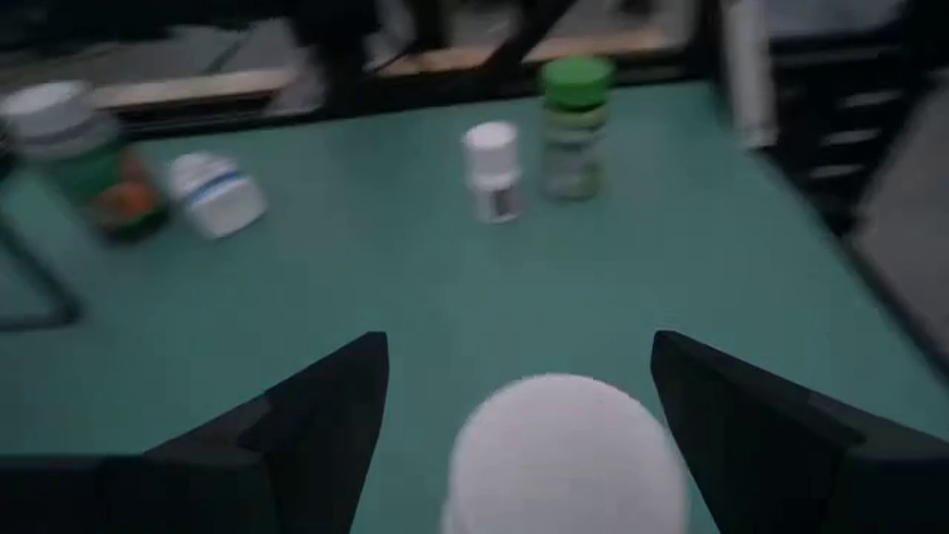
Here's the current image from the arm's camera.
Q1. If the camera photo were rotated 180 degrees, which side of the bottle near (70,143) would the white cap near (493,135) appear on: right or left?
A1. left

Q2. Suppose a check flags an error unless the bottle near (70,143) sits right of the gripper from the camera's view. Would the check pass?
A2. no

